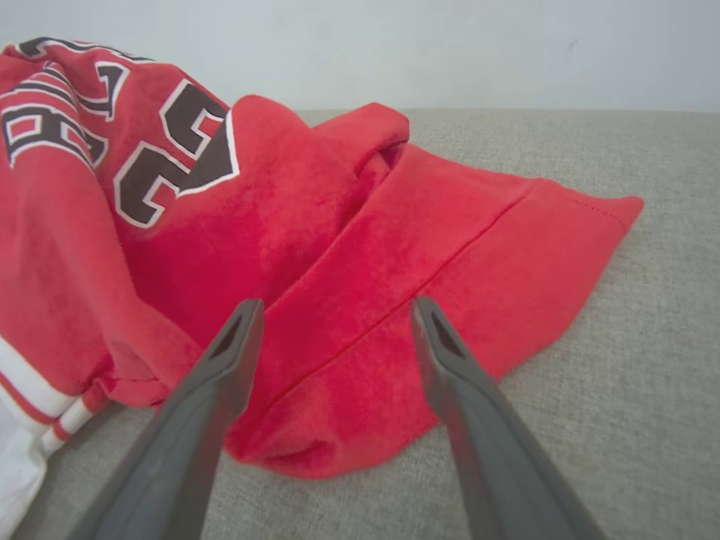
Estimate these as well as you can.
- What is the depth value of the point at x=328, y=205? Give it in millimeters. No need to be exact.
= 143
- The jersey near x=288, y=224 vs the point at x=619, y=483: is the first one farther from the camera?
= Yes
- Looking at this photo, would you say the point at x=593, y=58 is nearer to the camera than the point at x=31, y=130?
= No
- does the point at x=274, y=211 sit further than 300 mm away from the lens
= No
- What depth does the camera see the point at x=151, y=293 at? Give it in millimeters. No need to be exact.
= 136
- I want to know how far the point at x=616, y=176 is from the camera. Give it in millimeters. No need to be exact.
= 172
